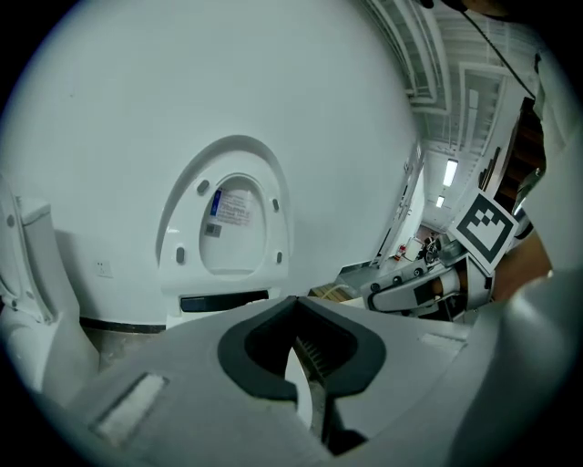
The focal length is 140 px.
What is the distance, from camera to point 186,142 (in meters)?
0.31

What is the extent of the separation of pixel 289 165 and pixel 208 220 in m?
0.39

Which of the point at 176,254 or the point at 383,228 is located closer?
the point at 176,254

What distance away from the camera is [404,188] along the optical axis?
1588 millimetres

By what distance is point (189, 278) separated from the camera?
0.942 feet

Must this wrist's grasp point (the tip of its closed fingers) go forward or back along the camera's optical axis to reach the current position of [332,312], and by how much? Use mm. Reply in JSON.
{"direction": "back", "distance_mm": 31}

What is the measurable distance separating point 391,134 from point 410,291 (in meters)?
1.45

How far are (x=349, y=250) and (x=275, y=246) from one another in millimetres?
990

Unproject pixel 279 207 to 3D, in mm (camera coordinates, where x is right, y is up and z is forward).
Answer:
(-43, 78, 449)

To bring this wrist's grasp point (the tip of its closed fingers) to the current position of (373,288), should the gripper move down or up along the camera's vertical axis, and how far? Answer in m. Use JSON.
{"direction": "down", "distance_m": 0.022}

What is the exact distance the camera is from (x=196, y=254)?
0.982 ft

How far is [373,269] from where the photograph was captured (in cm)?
183.8

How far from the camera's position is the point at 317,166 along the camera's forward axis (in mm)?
641

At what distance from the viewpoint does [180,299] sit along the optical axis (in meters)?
0.31

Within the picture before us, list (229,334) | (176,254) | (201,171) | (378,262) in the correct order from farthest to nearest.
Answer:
1. (378,262)
2. (201,171)
3. (176,254)
4. (229,334)

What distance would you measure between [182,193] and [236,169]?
0.528 ft

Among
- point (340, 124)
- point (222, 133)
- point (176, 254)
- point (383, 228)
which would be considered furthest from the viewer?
point (383, 228)

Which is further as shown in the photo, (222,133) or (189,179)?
(222,133)

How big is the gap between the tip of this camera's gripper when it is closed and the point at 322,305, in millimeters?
25

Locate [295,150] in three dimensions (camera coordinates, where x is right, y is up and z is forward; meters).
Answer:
(0.015, 0.348, 0.539)

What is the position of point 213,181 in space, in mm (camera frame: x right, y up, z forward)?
(-206, 129, 321)

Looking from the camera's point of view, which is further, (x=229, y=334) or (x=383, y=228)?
(x=383, y=228)

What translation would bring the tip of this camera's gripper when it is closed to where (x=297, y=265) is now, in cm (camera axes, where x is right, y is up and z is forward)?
(2.7, -17.7, 77.9)

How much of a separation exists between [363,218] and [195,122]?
126.8 cm

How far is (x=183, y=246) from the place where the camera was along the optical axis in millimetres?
278

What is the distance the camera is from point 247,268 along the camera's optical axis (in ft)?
1.46

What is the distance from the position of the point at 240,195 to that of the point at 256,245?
0.18 m
